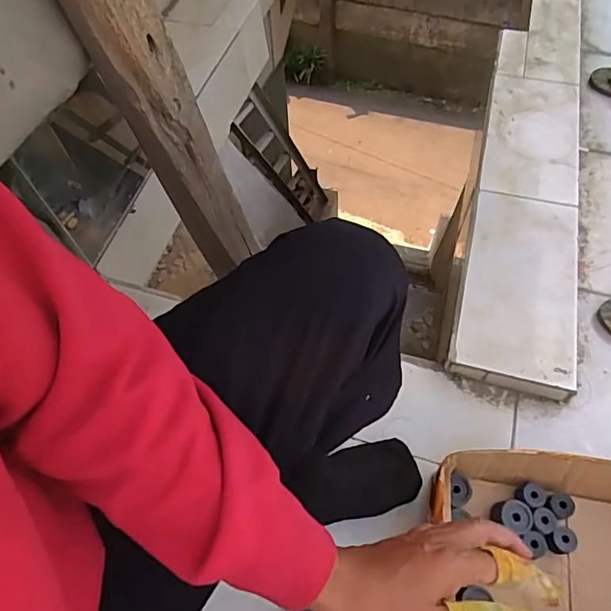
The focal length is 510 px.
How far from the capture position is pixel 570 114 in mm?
1096

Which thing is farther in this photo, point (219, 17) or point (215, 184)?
point (219, 17)

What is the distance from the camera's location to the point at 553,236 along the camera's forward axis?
0.964 m

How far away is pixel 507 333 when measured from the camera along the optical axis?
2.861 ft

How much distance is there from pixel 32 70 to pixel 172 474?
520 mm

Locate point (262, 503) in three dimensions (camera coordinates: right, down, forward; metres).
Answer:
(-0.029, 0.137, 0.370)

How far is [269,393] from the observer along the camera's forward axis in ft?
1.488

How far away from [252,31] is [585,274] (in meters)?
1.089

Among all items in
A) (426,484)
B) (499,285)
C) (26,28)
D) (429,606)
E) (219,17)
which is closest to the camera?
(429,606)

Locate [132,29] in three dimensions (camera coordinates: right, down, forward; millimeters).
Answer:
(-229, -368, 648)

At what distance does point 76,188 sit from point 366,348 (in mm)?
834

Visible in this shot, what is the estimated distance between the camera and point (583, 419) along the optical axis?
0.840 m

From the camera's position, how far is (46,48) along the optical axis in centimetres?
63.2

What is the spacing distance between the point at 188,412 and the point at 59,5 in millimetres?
589

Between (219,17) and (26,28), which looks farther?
(219,17)

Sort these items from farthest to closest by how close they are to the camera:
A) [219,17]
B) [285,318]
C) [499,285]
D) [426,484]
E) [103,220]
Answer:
[219,17] > [103,220] > [499,285] > [426,484] > [285,318]

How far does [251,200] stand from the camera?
192.6 centimetres

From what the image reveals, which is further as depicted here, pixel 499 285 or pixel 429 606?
pixel 499 285

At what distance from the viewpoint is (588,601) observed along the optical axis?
724 mm

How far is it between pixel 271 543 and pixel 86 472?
5.28 inches

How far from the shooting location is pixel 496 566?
0.407 meters

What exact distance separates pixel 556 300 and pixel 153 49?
2.554 ft

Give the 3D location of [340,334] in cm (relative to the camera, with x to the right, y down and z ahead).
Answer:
(3.1, 2.2, 43.4)
